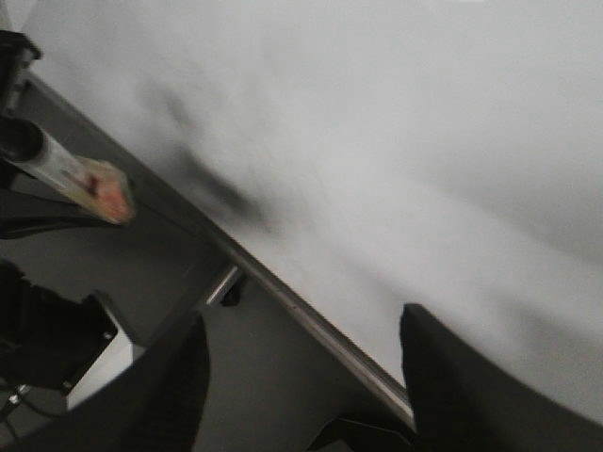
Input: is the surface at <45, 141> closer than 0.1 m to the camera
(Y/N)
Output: N
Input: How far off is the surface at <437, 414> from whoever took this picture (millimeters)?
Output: About 93 mm
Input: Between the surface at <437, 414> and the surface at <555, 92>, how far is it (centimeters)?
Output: About 10.6 cm
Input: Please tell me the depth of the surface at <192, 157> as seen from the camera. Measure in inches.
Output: About 14.9 in
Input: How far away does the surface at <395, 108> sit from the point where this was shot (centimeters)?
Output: About 19.5 cm
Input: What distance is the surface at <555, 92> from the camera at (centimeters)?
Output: About 14.4 cm
